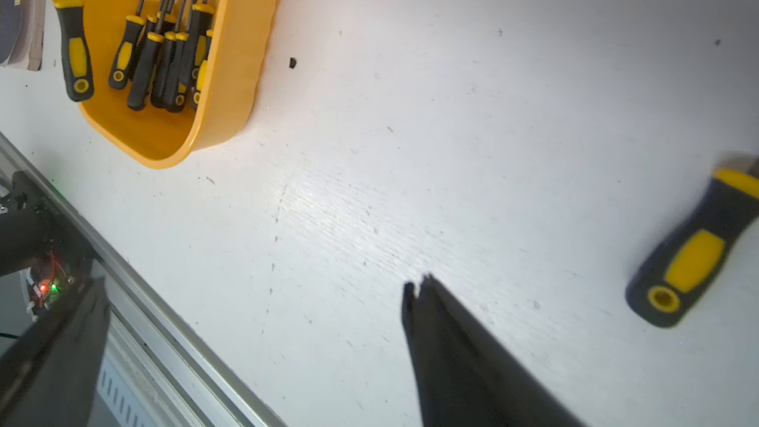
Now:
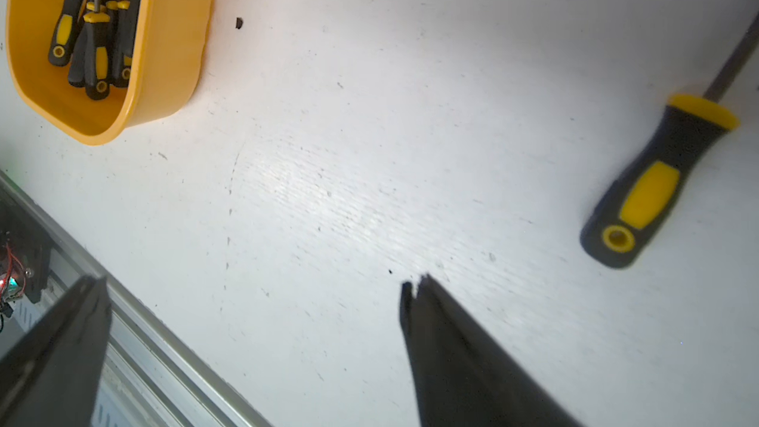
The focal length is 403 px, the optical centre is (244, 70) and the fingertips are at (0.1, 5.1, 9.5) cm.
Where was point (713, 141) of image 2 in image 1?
[757, 216]
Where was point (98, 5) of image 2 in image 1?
[158, 35]
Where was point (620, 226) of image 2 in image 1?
[666, 287]
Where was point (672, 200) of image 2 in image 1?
[716, 268]
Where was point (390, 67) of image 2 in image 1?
[440, 117]
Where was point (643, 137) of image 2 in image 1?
[689, 204]
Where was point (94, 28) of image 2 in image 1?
[153, 56]
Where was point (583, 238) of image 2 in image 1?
[629, 295]
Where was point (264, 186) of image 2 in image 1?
[311, 218]
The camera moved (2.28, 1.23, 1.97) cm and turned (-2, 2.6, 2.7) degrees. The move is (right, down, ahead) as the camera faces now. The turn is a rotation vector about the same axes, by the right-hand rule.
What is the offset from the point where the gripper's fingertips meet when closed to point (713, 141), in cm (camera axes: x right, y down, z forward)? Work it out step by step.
Same point in image 1: (757, 216)
Lens distortion: small, but non-square pixels can throw off triangulation
Estimated depth ≈ 13.0 cm
Right of the camera ≈ 15.2 cm
Down from the camera ≈ 2.1 cm
Offset = (right, down, depth) − fingertips = (15.2, 2.1, 13.0) − (0.1, 5.1, 9.5) = (15.1, -3.0, 3.5) cm
Between the fingers? no
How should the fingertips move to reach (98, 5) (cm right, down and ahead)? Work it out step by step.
Same point in image 1: (158, 35)
Lens distortion: small
Corrected for the turn = (158, 35) rotated by (2, -2.6, -2.7) degrees = (136, 25)
Parallax in x = 136 − 98 = 38 px
Pixels from centre = 136 − 244 = -108 px
Depth = (focal length × move right − pixels from centre × move ahead) / parallax = (403 × 2.28 − (-108) × 1.97) / 38 = (918.84 − (-212.76)) / 38 = 1131.6 / 38 = 29.8 cm
Right of the camera ≈ -10.8 cm
Down from the camera ≈ -4.5 cm
Offset = (right, down, depth) − fingertips = (-10.8, -4.5, 29.8) − (0.1, 5.1, 9.5) = (-10.9, -9.6, 20.3) cm
Between the fingers? no
